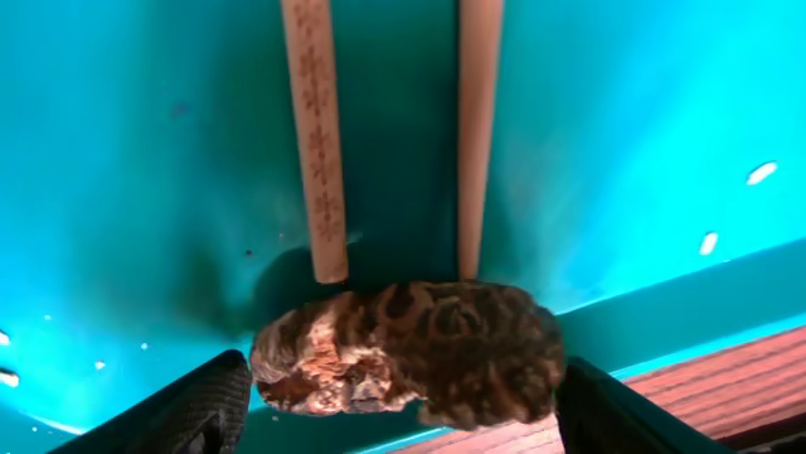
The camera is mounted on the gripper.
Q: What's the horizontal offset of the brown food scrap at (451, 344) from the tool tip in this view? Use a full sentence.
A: Compared with the fingertips, the brown food scrap at (451, 344) sits off to the side by 0.010 meters to the right.
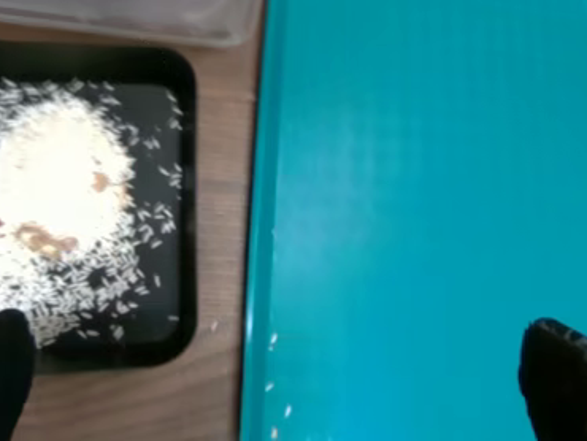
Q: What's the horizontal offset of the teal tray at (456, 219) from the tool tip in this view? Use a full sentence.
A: Compared with the fingertips, the teal tray at (456, 219) sits off to the side by 0.124 meters to the right.
